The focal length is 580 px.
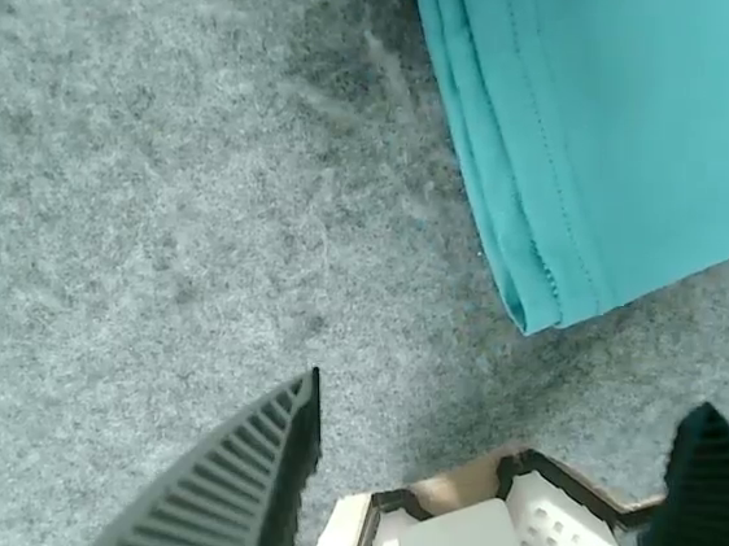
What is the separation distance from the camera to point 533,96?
0.163 m

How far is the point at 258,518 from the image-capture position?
0.085 m

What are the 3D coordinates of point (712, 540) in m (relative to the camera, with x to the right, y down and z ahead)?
(0.048, 0.037, 0.079)

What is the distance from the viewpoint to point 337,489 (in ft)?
0.762

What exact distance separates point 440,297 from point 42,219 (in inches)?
4.97

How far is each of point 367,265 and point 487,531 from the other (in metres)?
0.111

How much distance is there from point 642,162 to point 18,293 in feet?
0.650

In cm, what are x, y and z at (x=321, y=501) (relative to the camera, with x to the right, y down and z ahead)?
(-1.8, 9.2, 23.5)

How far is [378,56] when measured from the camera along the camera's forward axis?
16.1 centimetres

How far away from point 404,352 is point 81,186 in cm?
11.5

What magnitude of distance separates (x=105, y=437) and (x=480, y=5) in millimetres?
193

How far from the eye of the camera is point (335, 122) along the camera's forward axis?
0.168 metres

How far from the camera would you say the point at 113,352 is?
20.2 centimetres

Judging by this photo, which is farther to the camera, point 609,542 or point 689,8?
point 609,542

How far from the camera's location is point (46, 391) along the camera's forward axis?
20.9 cm

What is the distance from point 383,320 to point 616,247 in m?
0.078

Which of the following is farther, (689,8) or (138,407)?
(138,407)

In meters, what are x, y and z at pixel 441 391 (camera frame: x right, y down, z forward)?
(0.028, 0.043, 0.211)

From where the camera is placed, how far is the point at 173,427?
217mm

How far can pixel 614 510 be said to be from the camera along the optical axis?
234 mm

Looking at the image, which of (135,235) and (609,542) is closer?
(135,235)
